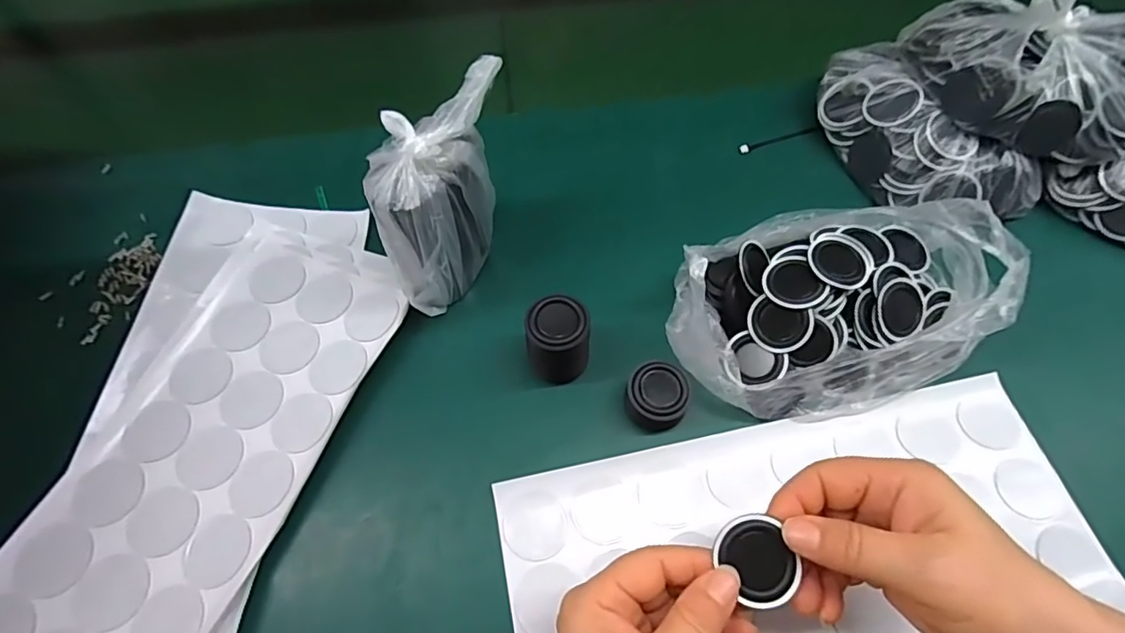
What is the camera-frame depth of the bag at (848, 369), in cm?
35.7
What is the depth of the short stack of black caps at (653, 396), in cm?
35.6
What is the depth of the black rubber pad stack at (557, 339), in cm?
35.8
